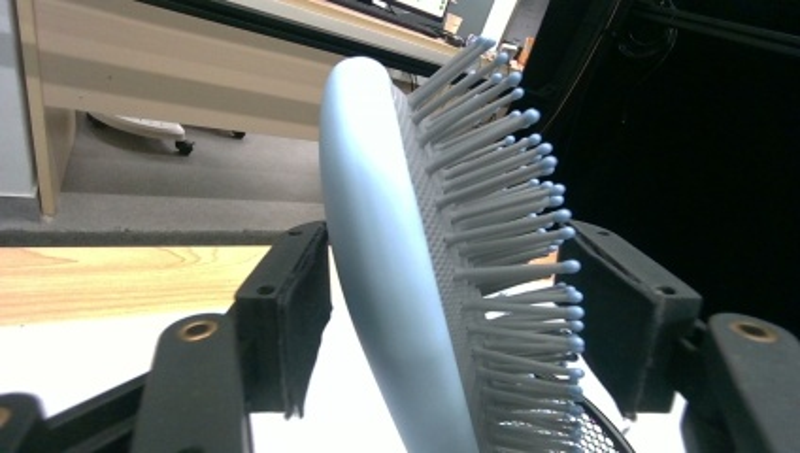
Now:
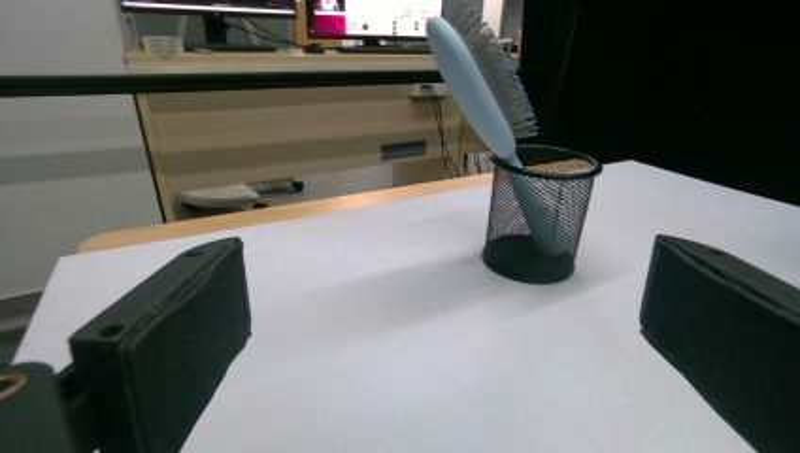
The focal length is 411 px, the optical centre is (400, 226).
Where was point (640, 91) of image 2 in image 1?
[632, 153]
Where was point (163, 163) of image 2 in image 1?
[40, 64]
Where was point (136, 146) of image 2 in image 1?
[2, 31]
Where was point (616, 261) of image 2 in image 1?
out of view
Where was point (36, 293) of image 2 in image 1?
out of view
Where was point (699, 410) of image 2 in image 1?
out of view
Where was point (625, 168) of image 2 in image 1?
hidden
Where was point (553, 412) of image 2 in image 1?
out of view
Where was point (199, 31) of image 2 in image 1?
out of view
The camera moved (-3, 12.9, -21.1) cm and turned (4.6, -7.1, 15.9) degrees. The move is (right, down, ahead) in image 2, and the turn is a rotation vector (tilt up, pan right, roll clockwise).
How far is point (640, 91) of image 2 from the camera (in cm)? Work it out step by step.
In image 1: (632, 153)
Lens distortion: small
Without the rotation = (632, 153) rotated by (-4.6, 7.1, -15.9) degrees = (672, 110)
Shift in x = 672 - 640 = 32 px
Pixels from centre = 672 - 400 = 272 px
Depth = (focal length * move right - pixels from centre * move ahead) / shift = (411 * (-3) - 272 * (-21.1)) / 32 = (-1233 - (-5739.2)) / 32 = 4506.2 / 32 = 140.8 cm
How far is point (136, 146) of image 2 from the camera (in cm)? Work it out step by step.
In image 1: (2, 31)
Lens distortion: small
Without the rotation = (2, 31) rotated by (-4.6, 7.1, -15.9) degrees = (70, 181)
Shift in x = 70 - 136 = -66 px
Pixels from centre = 70 - 400 = -330 px
Depth = (focal length * move right - pixels from centre * move ahead) / shift = (411 * (-3) - (-330) * (-21.1)) / (-66) = (-1233 - 6963) / (-66) = -8196 / (-66) = 124.2 cm
